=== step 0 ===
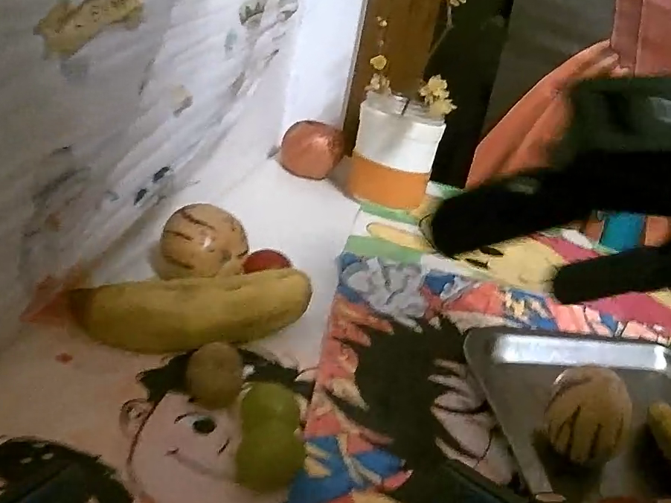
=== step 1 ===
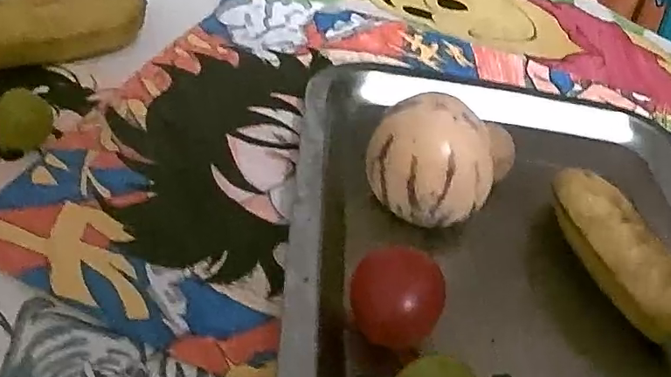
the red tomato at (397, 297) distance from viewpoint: 19 centimetres
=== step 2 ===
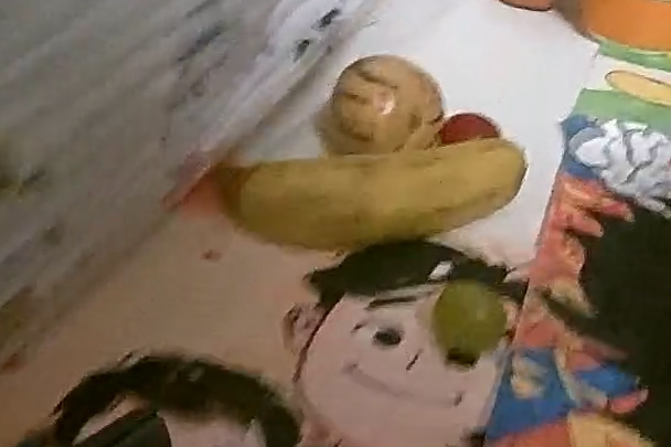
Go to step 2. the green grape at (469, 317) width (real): 3 centimetres
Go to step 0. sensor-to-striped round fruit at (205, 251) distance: 30 centimetres
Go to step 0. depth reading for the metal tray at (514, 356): 31 centimetres
